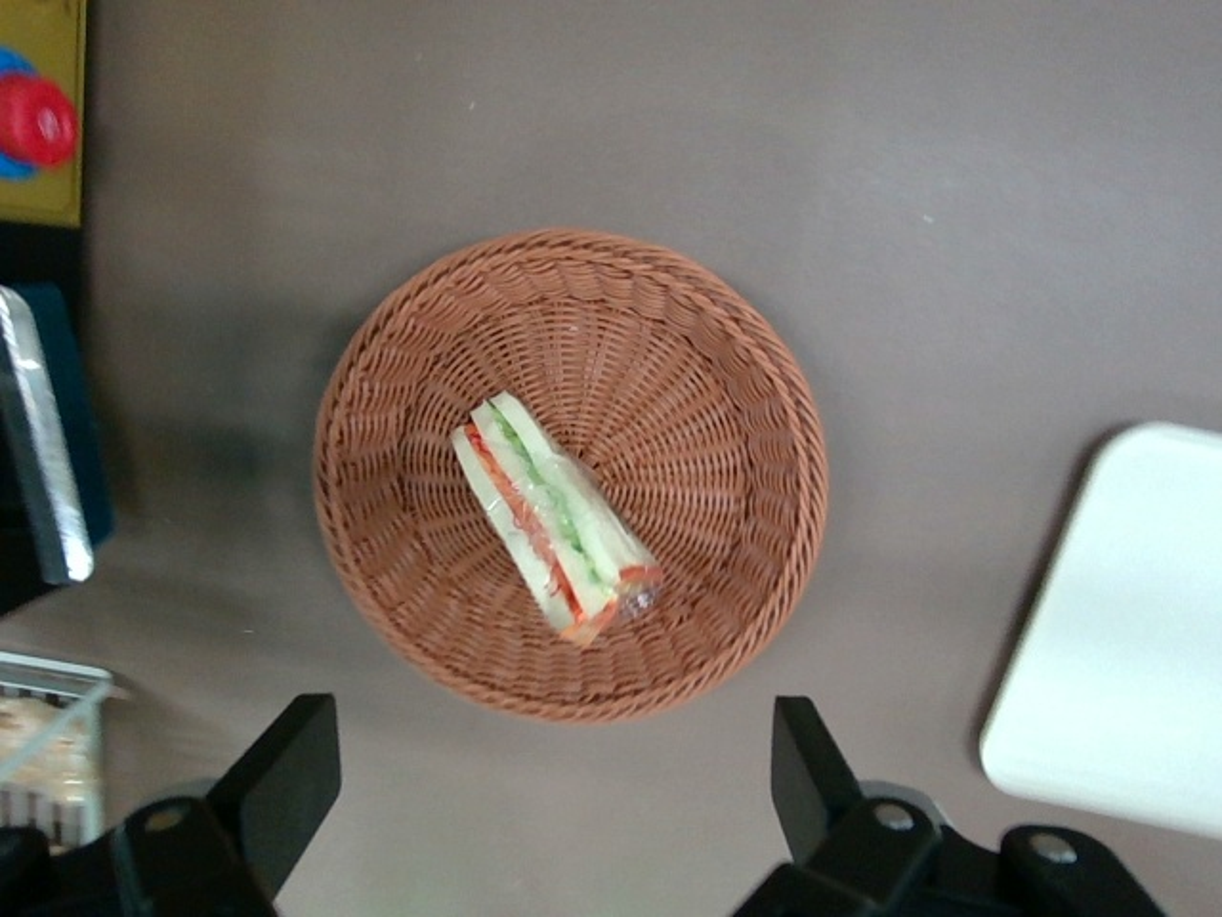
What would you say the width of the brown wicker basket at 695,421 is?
~28.8 centimeters
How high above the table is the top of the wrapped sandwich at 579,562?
~12.8 centimeters
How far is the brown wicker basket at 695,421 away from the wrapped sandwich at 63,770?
~51.4 centimeters
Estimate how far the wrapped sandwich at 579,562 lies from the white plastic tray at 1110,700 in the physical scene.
~38.8 centimeters
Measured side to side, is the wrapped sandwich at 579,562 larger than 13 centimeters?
no
